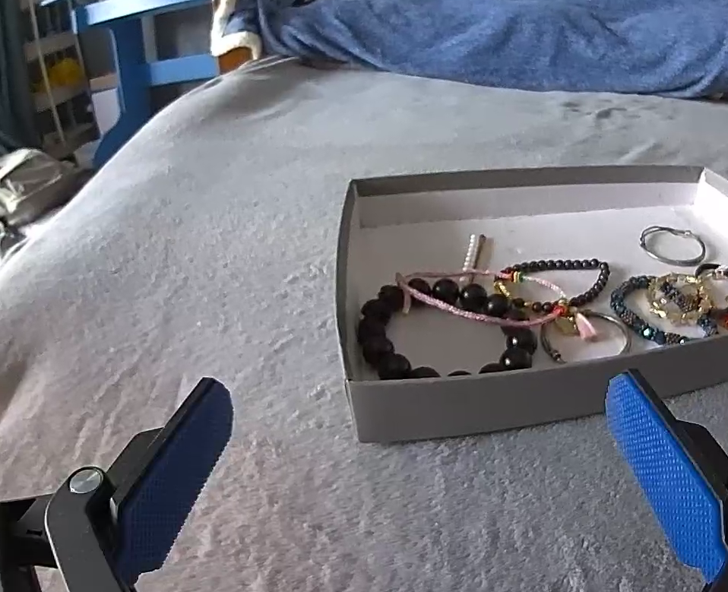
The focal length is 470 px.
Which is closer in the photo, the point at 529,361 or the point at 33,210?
the point at 529,361

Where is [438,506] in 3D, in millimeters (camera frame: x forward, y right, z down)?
(153, 24, 75)

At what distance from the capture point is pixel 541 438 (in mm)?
171

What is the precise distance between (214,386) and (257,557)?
7.6 cm

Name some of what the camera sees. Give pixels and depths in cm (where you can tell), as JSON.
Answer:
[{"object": "shallow grey tray", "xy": [498, 401], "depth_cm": 16.2}, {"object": "grey bag", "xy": [11, 188]}, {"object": "blue blanket", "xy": [536, 21], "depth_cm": 79.1}, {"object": "silver bangle", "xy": [672, 245]}, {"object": "black bead bracelet", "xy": [386, 351]}, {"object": "dark bead strand", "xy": [562, 265]}]

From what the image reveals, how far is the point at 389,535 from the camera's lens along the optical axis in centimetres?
14.6

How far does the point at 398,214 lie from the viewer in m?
0.319

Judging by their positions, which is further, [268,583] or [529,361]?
[529,361]

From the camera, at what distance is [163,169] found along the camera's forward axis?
0.434 meters

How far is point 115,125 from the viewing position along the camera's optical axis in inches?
61.51

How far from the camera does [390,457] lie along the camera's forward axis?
6.83 inches

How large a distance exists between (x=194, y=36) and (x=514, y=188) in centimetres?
182.1

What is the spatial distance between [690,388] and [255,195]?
0.344 m

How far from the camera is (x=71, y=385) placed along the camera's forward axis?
206 millimetres

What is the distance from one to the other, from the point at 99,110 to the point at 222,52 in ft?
3.612

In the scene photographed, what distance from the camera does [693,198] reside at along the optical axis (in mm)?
310

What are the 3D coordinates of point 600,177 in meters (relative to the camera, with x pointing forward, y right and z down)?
(0.307, 0.174, -0.086)

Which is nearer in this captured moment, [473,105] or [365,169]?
[365,169]
